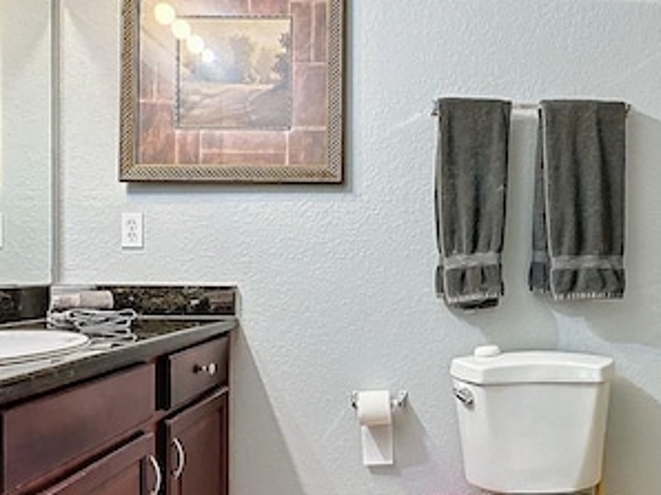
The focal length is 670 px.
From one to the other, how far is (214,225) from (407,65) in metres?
0.74

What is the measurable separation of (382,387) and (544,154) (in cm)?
82

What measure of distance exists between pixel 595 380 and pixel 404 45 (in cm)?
110

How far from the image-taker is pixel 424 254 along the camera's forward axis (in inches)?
76.5

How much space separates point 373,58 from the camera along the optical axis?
1972 mm

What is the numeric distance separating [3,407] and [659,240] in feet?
5.43

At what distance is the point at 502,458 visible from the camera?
169 centimetres

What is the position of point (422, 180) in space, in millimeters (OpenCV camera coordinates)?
(282, -196, 1948)

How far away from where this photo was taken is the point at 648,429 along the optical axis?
182 centimetres

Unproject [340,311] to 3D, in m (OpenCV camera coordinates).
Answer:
(0.04, 0.19, 1.98)

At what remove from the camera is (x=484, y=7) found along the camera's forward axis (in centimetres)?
192

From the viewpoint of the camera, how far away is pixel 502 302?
1.90 m

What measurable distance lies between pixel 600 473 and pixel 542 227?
27.5 inches

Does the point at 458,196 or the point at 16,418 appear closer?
the point at 16,418

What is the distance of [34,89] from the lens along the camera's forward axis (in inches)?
79.7

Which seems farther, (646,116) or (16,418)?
(646,116)

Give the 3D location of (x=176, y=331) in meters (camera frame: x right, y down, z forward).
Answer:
(-0.35, 0.20, 1.65)

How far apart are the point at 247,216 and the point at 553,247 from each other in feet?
2.94

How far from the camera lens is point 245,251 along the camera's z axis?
6.66 feet

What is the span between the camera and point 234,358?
6.66 ft
